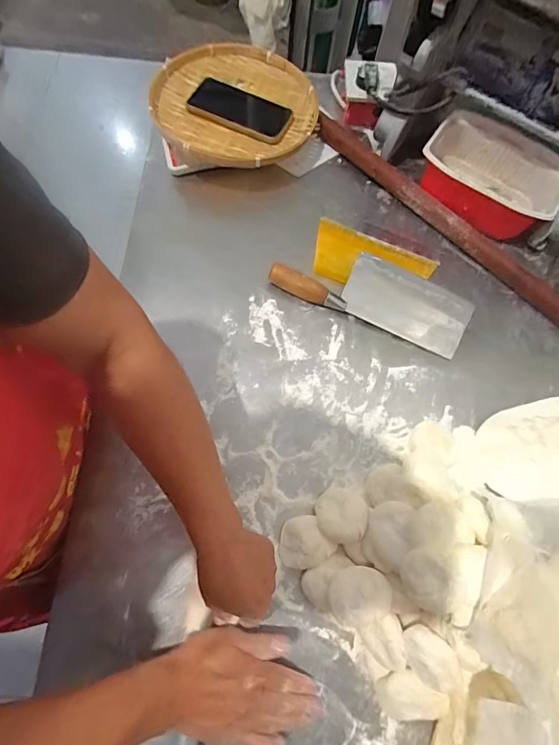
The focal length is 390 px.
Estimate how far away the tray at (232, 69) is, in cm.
63.3
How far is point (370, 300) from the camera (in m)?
0.55
